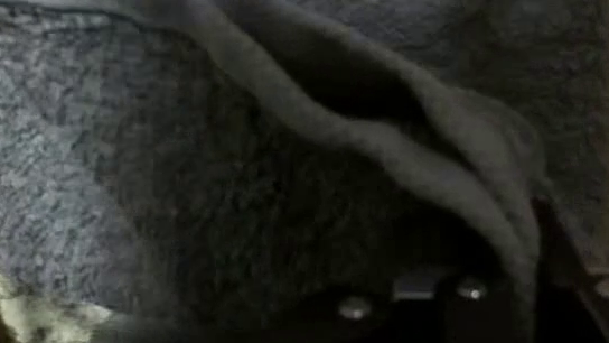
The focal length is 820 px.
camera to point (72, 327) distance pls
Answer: Roughly 298 millimetres from the viewpoint.
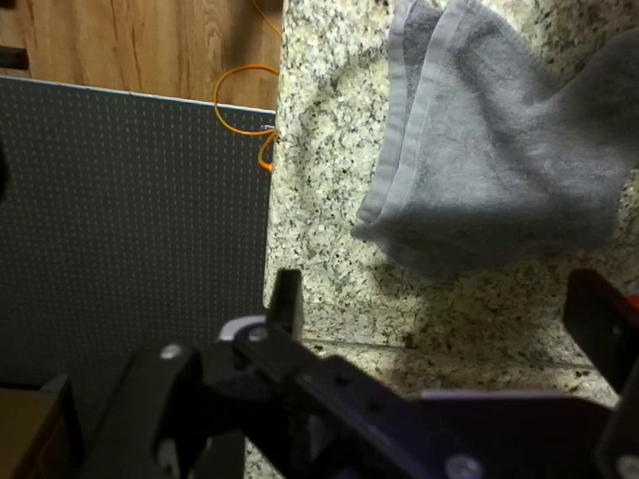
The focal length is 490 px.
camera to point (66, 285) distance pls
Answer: Roughly 1696 millimetres from the viewpoint.
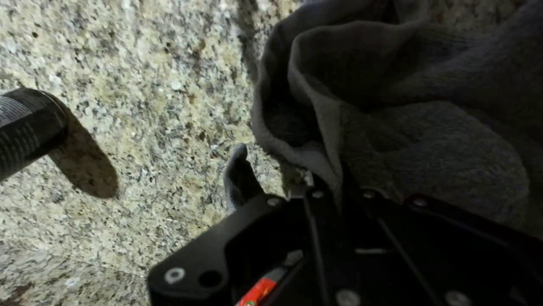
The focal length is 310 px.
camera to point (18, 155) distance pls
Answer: Roughly 265 millimetres from the viewpoint.
